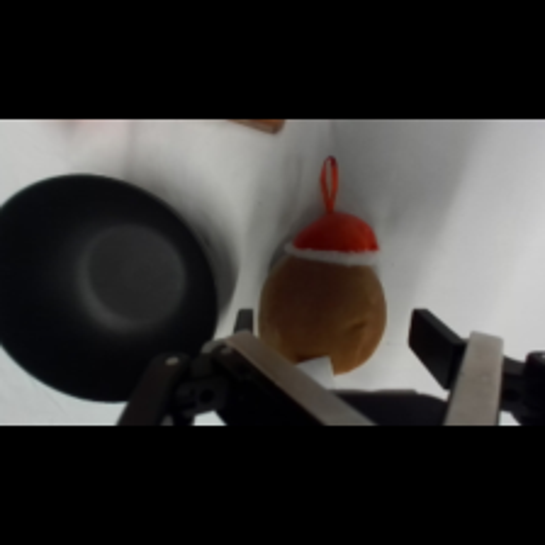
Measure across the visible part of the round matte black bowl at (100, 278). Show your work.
Actual size ~ 16.8 cm
Opposite edges: (108, 181), (108, 400)
Size in pixels = 400 - 181 = 219 px
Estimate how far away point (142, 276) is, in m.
0.266
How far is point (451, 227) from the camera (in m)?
0.258
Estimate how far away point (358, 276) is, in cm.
20.0
